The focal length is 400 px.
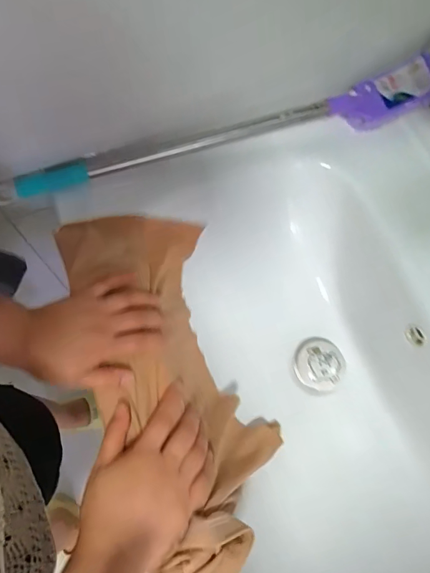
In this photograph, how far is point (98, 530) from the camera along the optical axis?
12.55 inches

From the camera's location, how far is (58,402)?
116.1 cm

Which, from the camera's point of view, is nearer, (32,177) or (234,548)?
(234,548)

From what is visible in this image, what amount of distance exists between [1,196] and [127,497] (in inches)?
13.89

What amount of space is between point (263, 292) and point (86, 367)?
31.4cm

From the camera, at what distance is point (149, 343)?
410 mm

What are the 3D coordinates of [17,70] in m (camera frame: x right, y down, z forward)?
(-0.221, -0.242, 0.412)

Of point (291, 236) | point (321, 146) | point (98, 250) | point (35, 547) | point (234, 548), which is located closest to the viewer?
point (35, 547)

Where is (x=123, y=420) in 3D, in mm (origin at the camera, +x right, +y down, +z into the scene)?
(-88, 126, 374)

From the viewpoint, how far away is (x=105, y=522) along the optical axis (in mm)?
323

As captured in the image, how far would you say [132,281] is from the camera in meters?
0.43

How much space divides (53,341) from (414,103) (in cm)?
48.3

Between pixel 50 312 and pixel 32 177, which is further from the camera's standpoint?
pixel 32 177

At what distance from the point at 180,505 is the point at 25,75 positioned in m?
0.47

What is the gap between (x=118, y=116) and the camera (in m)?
0.52

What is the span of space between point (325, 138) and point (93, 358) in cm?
38.4

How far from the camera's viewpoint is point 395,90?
0.49 m

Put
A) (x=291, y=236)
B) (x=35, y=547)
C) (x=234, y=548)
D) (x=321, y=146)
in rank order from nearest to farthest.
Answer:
1. (x=35, y=547)
2. (x=234, y=548)
3. (x=321, y=146)
4. (x=291, y=236)

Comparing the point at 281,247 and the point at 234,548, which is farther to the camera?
the point at 281,247

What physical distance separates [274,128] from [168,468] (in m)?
0.39

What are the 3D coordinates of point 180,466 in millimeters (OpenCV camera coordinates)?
(-33, 161, 363)

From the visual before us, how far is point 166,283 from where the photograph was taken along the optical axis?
18.94 inches

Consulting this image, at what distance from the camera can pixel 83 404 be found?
3.798 feet
